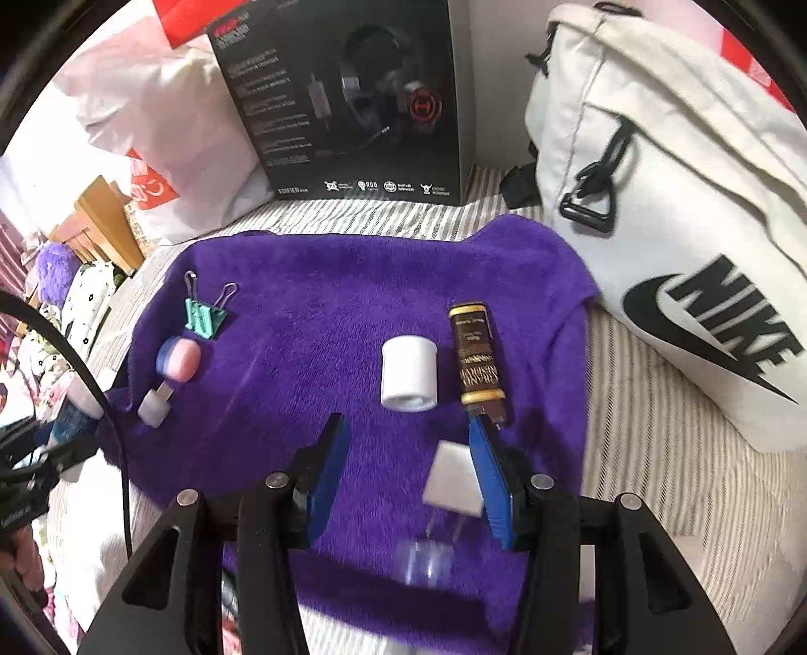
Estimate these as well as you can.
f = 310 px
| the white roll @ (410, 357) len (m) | 0.04 |
